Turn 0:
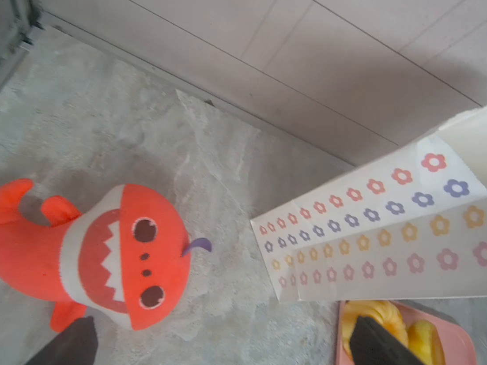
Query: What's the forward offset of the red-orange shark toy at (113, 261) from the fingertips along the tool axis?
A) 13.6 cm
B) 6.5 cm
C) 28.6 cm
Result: A
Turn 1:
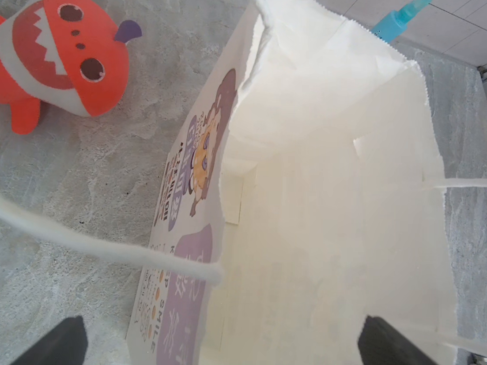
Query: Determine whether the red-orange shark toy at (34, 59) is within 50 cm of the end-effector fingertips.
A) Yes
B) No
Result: A
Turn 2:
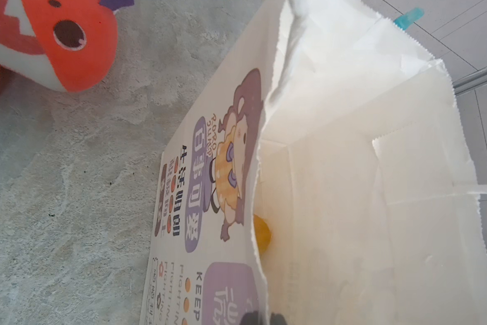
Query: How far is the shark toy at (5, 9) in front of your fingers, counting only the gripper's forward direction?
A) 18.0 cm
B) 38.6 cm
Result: A
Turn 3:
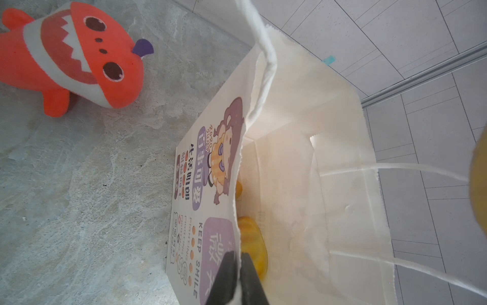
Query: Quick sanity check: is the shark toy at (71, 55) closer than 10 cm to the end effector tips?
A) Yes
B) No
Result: B
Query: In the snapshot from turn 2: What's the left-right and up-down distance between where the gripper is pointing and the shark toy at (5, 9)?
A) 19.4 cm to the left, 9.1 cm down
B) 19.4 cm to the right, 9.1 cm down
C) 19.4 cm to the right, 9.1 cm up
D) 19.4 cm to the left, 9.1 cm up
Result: D
